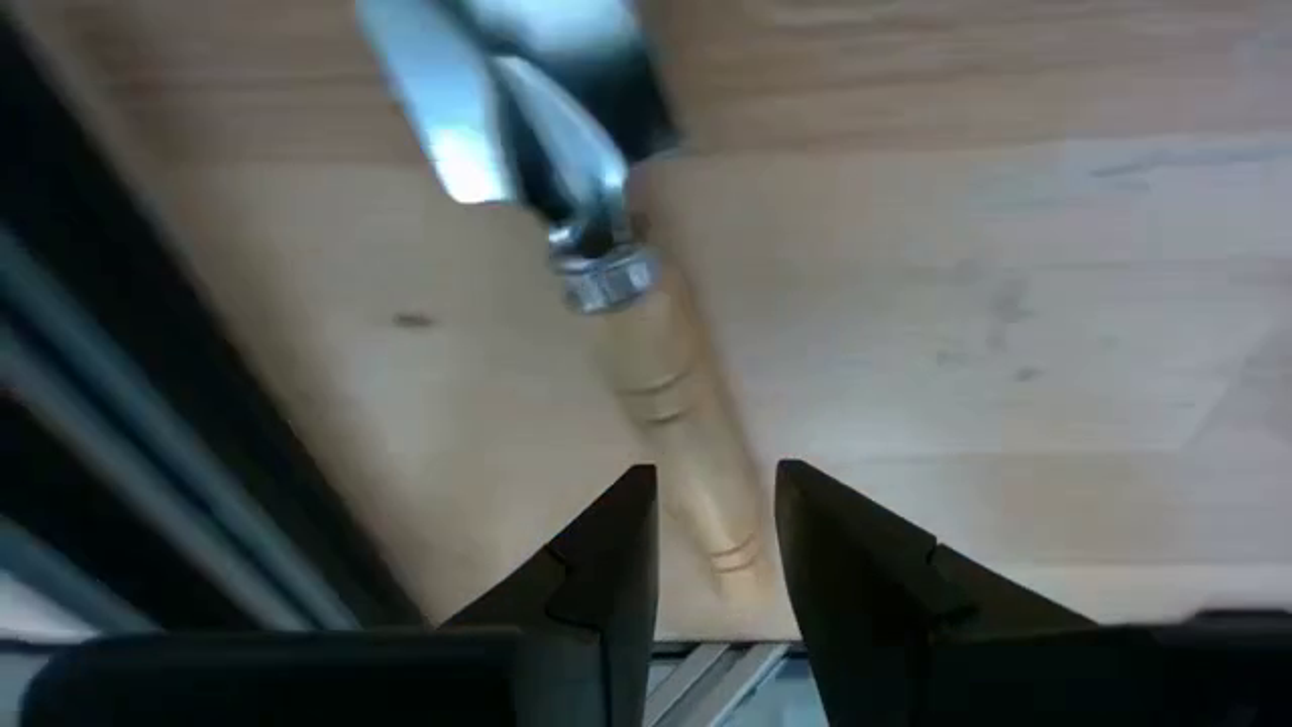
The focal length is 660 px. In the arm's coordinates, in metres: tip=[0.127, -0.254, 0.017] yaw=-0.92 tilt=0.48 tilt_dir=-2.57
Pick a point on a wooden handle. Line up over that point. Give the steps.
Wooden handle: pixel (687, 437)
Spot straight below the gripper: (710, 409)
Error right in the image ≈ -0.004 m
Error up in the image ≈ -0.006 m
Image right, in the arm's axes = (cos(yaw), sin(yaw)) = (cos(-0.92), sin(-0.92)) = (0.606, -0.796)
Image up, in the arm's axes = (-sin(yaw), cos(yaw)) = (0.796, 0.606)
Move = error right * image right + error up * image up = -0.004 * (0.606, -0.796) + (-0.006) * (0.796, 0.606) = (-0.007, 0.000) m
Goal = tip + move = (0.127, -0.254) + (-0.007, 0.000) = (0.120, -0.254) m
Length of the move = sqrt((-0.007)^2 + 0.000^2) = 0.007 m
Lined up already (within 0.02 m)? 0.007 < 0.02, so yes
